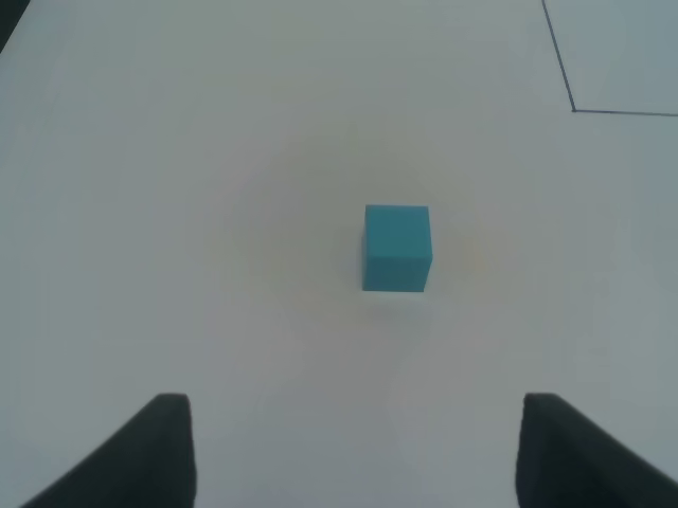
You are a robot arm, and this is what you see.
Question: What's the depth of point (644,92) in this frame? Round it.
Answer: 21 inches.

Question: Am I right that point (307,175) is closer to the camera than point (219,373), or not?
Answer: No.

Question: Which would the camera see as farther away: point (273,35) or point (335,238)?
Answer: Point (273,35).

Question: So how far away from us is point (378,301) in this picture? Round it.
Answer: 16 inches.

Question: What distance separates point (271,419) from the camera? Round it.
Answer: 14 inches.

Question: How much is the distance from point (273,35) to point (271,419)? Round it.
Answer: 14 inches.

